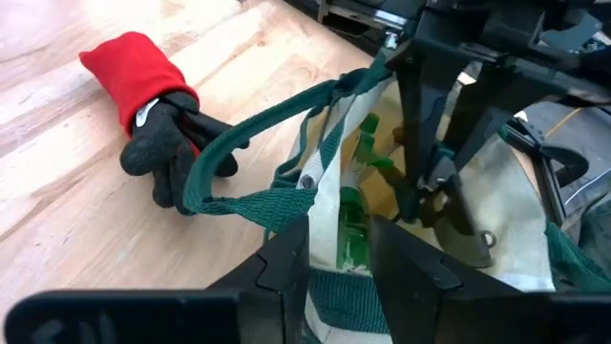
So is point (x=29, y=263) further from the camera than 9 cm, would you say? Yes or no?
yes
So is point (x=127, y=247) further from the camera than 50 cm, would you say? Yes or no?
no
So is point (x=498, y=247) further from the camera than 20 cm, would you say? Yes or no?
no
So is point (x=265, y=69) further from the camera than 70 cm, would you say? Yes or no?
no
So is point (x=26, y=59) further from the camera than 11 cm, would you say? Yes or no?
yes
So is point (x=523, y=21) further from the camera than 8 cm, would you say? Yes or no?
yes
